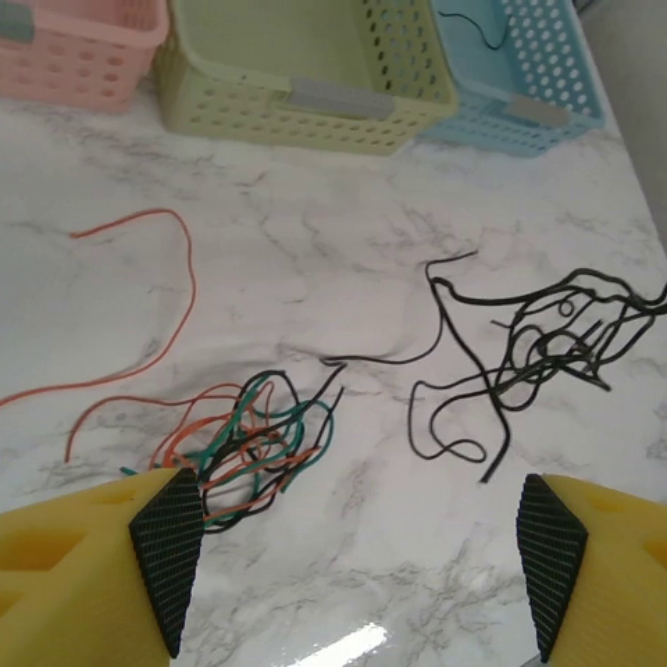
the green basket at (313, 93) up/down from approach axis (gripper frame) ... Up by 38 millimetres
distance, fingertips to the pink basket at (88, 56) ... 304 millimetres
left/right shift for the green basket at (313, 93) ... Left by 34 millimetres
the green basket at (313, 93) along-axis offset from the gripper tips ... 298 millimetres
